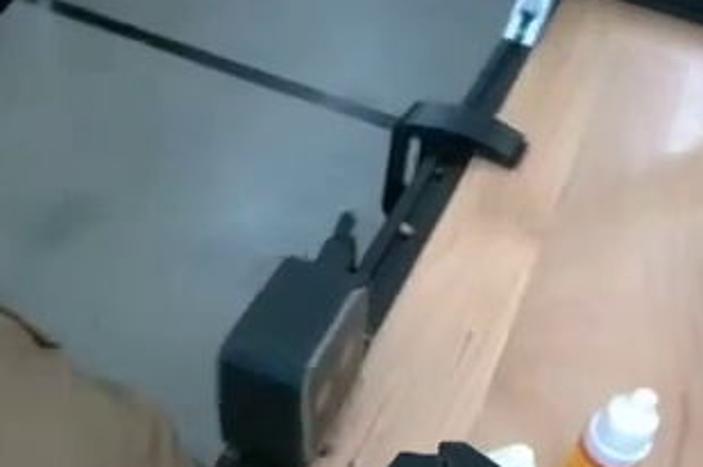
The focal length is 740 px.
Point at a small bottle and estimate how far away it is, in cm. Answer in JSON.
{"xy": [617, 440], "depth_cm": 20.8}
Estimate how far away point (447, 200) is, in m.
0.33
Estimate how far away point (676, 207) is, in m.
0.34
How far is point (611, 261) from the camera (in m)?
0.31
